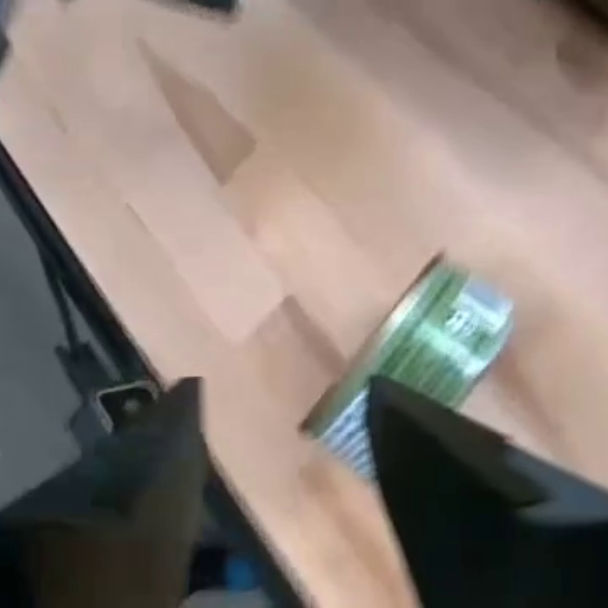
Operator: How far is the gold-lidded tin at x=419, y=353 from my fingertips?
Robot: About 79 millimeters.
